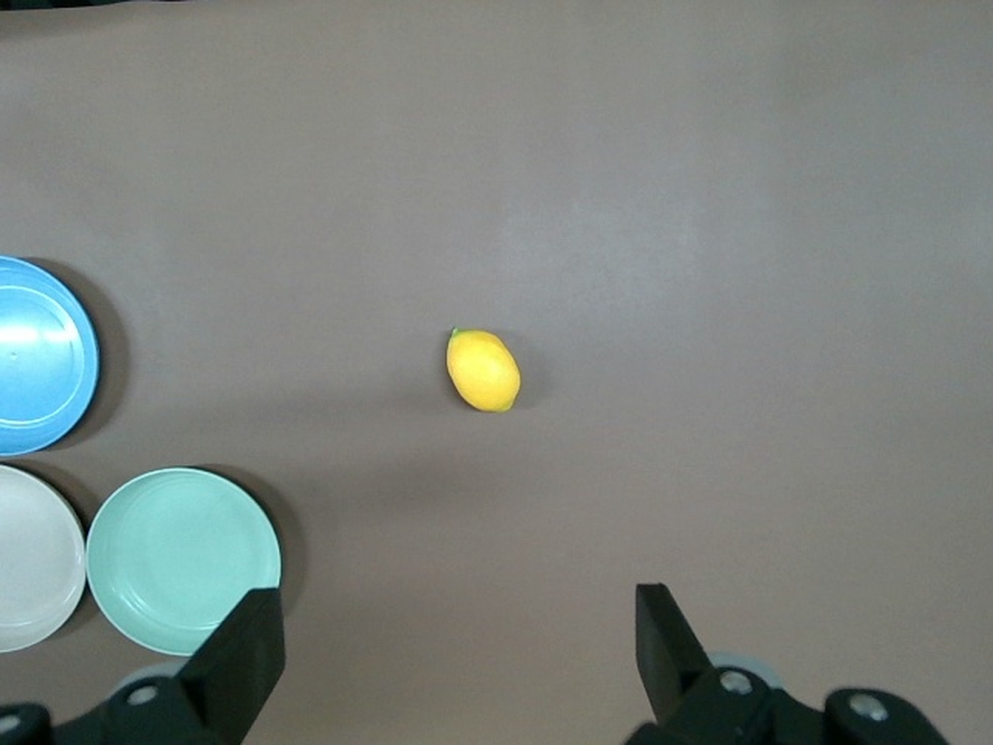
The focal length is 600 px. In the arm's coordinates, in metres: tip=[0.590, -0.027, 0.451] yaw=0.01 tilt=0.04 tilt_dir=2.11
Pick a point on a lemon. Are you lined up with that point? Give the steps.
Lemon: at (481, 370)
Going straight down, the gripper lands at: (493, 402)
Gap right in the picture: about -0.011 m
Gap up in the picture: about 0.032 m
Picture right, in the arm's axes = (cos(yaw), sin(yaw)) = (cos(0.01), sin(0.01)) = (1.000, 0.010)
Picture up, in the arm's axes = (-sin(yaw), cos(yaw)) = (-0.010, 1.000)
Move = gap right * picture right + gap up * picture up = -0.011 * (1.000, 0.010) + 0.032 * (-0.010, 1.000) = (-0.011, 0.032) m
Target = tip + move = (0.590, -0.027) + (-0.011, 0.032) = (0.579, 0.005) m
Length of the move = sqrt((-0.011)^2 + 0.032^2) = 0.034 m
Lined up (within 0.02 m)? 0.034 >= 0.02, so no
